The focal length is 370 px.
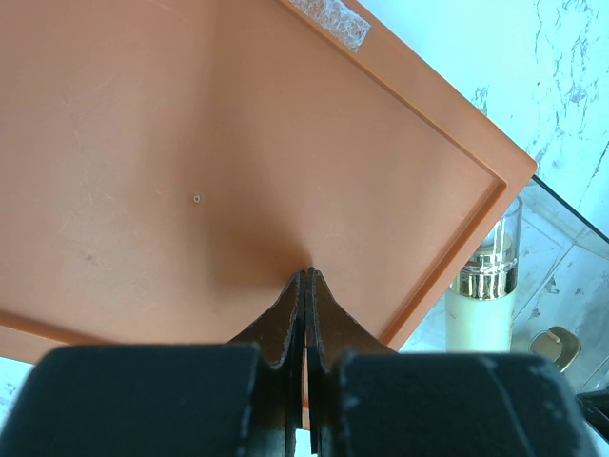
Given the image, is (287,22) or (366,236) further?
(366,236)

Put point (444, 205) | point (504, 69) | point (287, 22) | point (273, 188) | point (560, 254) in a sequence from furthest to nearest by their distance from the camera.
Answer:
point (560, 254) → point (504, 69) → point (444, 205) → point (273, 188) → point (287, 22)

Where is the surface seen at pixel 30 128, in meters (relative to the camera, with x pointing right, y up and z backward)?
(-0.080, 0.029, -0.106)

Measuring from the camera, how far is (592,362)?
18.80 inches

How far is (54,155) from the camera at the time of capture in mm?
110

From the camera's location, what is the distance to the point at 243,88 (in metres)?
0.115

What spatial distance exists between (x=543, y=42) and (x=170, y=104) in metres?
0.312

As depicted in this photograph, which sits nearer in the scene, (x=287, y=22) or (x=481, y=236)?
(x=287, y=22)

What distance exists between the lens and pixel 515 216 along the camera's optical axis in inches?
13.88

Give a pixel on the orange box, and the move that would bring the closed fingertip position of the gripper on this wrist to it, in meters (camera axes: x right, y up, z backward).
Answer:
[190, 143], offset (-0.036, 0.046, 0.031)

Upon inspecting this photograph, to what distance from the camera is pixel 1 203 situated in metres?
0.111

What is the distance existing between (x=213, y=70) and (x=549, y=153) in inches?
13.17

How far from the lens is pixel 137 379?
3.2 centimetres

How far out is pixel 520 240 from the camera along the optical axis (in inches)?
14.42

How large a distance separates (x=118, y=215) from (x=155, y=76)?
0.046m

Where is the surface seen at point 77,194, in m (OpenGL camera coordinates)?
(-0.073, 0.011, -0.116)

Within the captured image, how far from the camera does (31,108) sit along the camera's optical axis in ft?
0.341

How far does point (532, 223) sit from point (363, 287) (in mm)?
283
